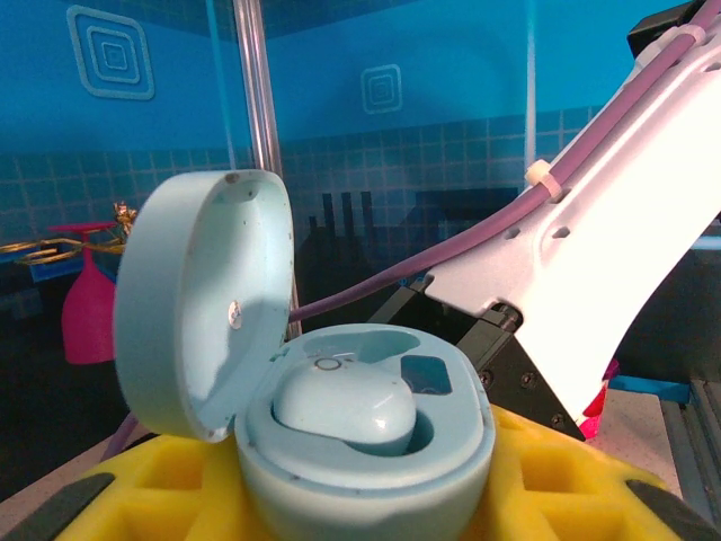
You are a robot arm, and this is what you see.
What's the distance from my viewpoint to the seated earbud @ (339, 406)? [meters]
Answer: 0.059
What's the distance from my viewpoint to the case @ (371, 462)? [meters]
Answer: 0.054
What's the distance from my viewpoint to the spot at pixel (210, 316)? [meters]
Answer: 0.076
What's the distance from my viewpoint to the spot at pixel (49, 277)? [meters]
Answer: 0.563
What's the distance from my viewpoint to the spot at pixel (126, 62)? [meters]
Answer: 0.646
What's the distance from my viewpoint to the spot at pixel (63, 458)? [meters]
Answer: 0.582
